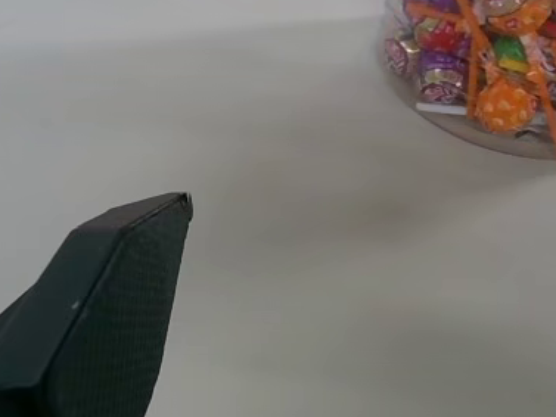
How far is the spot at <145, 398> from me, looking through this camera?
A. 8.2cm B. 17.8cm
A.
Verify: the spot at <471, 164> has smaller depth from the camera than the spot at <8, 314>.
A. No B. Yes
A.
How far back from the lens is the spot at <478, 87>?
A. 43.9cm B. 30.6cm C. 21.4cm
C.
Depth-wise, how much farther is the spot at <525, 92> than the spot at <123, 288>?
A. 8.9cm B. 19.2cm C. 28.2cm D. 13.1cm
D.
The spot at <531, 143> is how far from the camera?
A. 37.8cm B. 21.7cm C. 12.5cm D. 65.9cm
B.
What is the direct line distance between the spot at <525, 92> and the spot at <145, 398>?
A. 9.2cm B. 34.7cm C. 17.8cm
C.
